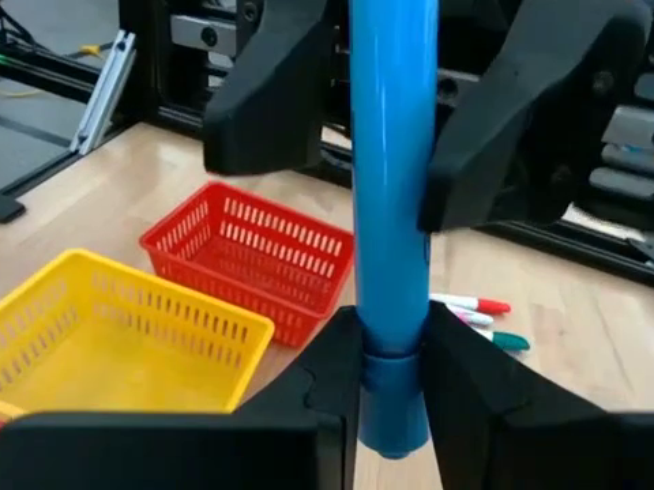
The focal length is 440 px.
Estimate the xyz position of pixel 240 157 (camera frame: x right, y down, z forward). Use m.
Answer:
(-0.016, -0.017, 0.084)

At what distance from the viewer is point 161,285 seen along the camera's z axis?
301 mm

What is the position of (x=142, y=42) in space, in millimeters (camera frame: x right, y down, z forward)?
(-216, -237, 522)

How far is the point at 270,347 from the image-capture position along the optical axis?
1.142ft

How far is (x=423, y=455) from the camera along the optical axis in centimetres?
30.4

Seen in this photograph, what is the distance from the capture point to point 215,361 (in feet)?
1.048

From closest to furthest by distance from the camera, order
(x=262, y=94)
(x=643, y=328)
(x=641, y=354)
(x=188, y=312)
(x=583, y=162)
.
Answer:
(x=262, y=94), (x=583, y=162), (x=188, y=312), (x=641, y=354), (x=643, y=328)

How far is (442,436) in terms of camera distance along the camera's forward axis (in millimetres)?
81

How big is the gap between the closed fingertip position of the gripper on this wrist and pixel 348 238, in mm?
288

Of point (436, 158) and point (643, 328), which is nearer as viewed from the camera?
point (436, 158)

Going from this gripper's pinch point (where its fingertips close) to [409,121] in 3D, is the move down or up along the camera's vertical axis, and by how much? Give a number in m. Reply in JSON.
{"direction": "up", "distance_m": 0.043}

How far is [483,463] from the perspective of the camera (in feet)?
0.209

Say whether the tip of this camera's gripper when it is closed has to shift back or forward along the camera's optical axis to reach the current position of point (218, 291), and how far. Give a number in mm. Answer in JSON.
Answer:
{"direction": "forward", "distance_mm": 217}

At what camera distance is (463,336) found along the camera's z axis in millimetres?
84

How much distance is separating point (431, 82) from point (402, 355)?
5.7cm

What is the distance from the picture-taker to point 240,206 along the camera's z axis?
0.413 m

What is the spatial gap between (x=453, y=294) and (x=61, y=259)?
34.5cm

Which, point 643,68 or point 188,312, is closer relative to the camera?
point 643,68

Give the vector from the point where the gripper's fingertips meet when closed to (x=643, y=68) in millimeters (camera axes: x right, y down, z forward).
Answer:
(73, -68, 9)

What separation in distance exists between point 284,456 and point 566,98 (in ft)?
0.350

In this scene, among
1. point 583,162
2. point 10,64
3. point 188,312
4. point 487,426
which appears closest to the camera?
point 487,426

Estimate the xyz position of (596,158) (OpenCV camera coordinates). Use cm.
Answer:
(8.2, -2.7, 13.1)

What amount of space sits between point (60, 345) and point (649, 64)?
0.351 m

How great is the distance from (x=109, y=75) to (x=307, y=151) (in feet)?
1.584

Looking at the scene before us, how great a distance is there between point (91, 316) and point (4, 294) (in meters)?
0.068

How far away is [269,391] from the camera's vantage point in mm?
65

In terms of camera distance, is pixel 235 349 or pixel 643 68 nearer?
pixel 643 68
